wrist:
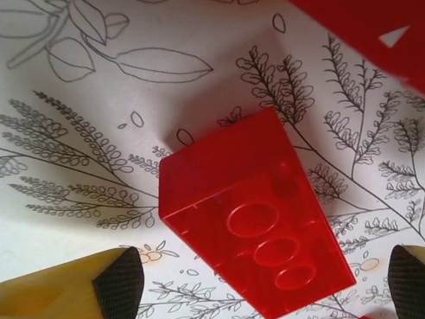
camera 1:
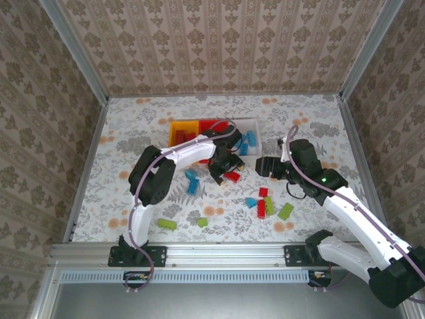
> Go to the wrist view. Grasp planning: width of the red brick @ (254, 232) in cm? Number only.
3.2
